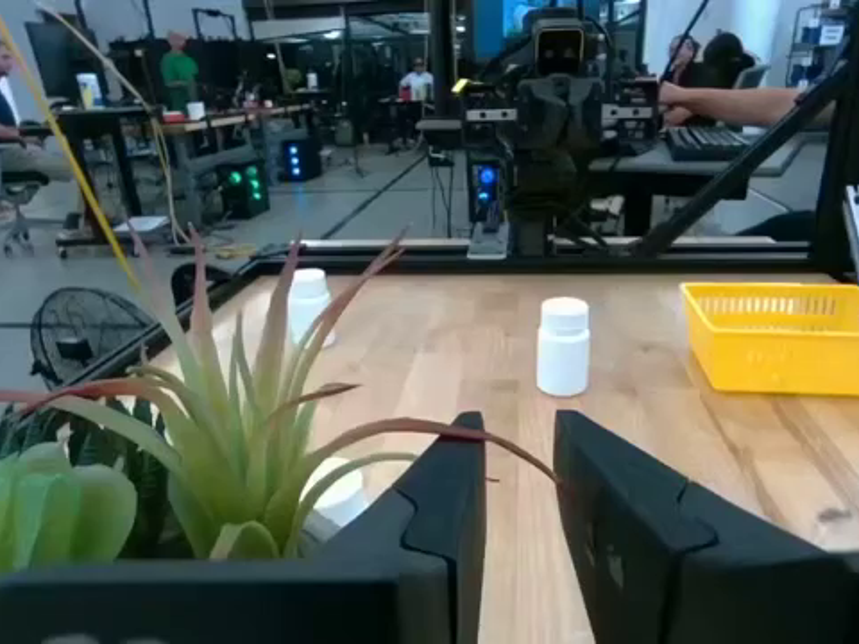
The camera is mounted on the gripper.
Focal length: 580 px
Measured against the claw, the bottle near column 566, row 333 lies right.
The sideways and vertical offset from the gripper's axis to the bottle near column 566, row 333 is 6.9 centimeters right and 9.9 centimeters down.
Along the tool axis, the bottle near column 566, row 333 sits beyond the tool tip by 31.8 centimeters.
